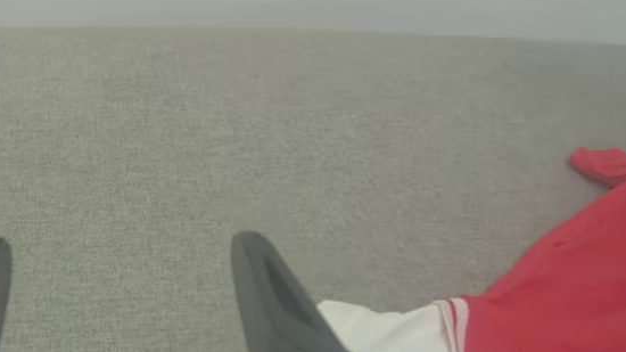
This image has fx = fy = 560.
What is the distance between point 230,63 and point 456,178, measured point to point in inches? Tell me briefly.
That's roughly 6.5 inches.

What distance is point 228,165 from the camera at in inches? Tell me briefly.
Depth: 12.1 inches.

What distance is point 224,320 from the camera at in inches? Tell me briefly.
It's 9.3 inches away.

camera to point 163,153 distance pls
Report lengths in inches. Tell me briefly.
Looks like 11.9 inches.

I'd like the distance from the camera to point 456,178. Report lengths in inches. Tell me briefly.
Its depth is about 13.7 inches.

